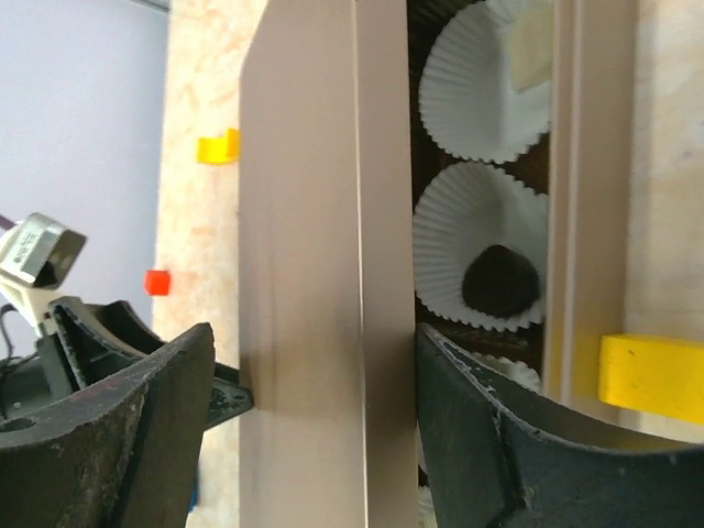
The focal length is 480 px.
- Please report how much more distance separates the camera from the spot at pixel (107, 123) than from the spot at pixel (425, 46). Reply in plain English.
- Roughly 39.7cm.
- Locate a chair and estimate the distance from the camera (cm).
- I can't tell, because I don't see any chair.
- Straight-line distance, the chocolate located at (499, 281) to the spot at pixel (278, 92)? Reply in plain English.
- About 13.2cm apart.
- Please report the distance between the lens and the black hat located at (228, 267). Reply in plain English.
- I don't see any black hat in this image.
- Tell me which of the spot at pixel (268, 327) and the spot at pixel (557, 359) sits nearer to the lens. Reply in plain English.
- Looks like the spot at pixel (557, 359).
